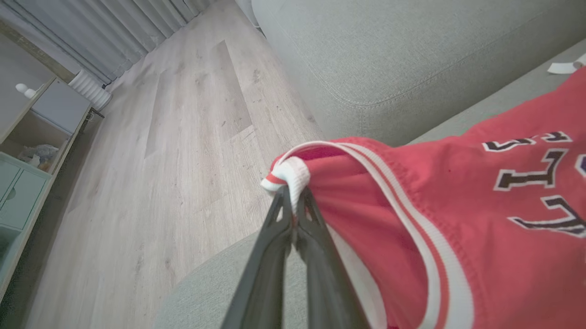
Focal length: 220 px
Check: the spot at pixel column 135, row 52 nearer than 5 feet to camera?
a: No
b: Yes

a

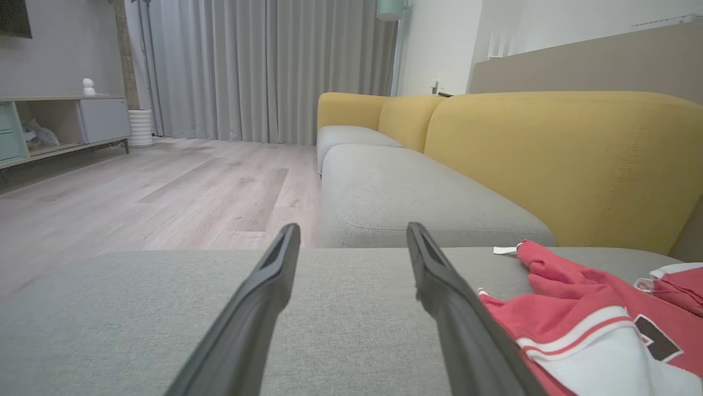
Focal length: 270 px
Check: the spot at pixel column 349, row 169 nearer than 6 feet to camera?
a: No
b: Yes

b

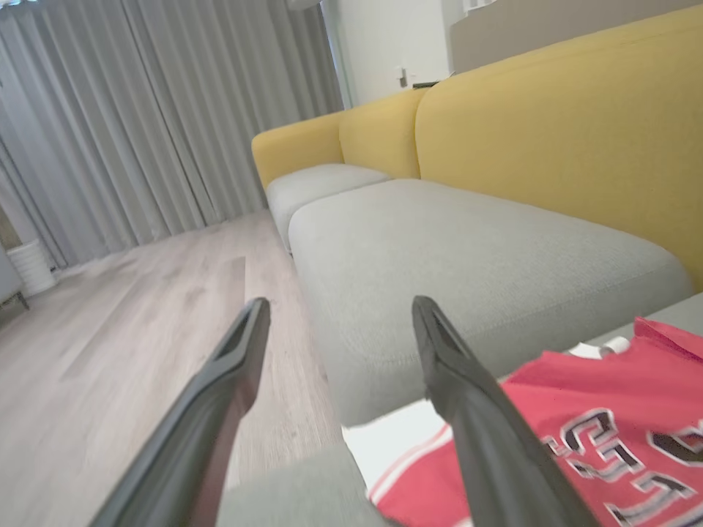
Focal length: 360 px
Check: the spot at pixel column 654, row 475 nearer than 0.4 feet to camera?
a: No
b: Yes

a

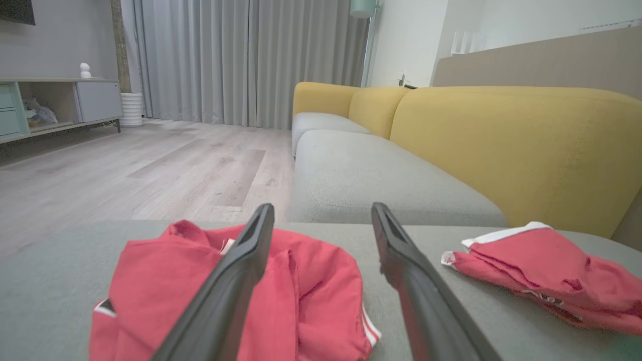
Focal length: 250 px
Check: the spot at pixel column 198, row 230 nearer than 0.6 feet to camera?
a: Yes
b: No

b

